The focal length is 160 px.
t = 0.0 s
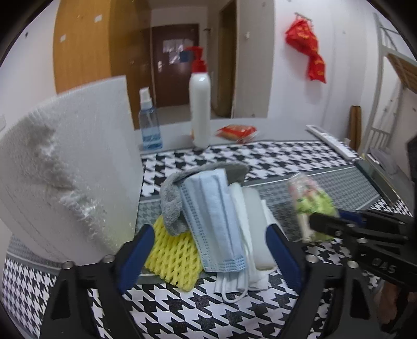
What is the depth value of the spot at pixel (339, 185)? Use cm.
About 23.2 cm.
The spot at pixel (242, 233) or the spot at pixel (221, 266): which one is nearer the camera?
Going with the spot at pixel (221, 266).
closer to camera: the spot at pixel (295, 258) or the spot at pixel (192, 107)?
It's the spot at pixel (295, 258).
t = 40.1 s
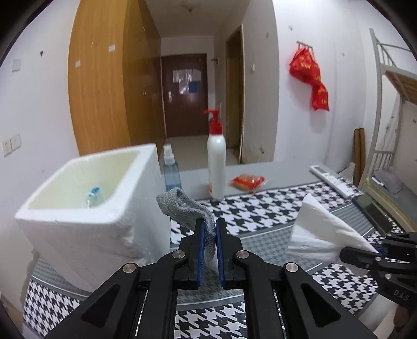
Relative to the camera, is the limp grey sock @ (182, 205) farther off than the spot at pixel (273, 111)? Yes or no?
No
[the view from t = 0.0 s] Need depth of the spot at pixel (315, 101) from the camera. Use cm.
Estimated at 120.4 cm.
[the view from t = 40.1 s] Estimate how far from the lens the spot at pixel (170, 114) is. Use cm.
It's 344.1 cm away.
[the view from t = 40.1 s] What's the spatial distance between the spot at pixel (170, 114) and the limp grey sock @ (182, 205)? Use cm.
Roughly 378.0 cm in a straight line.
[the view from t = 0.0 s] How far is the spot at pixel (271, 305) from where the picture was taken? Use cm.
Estimated at 10.7 cm.
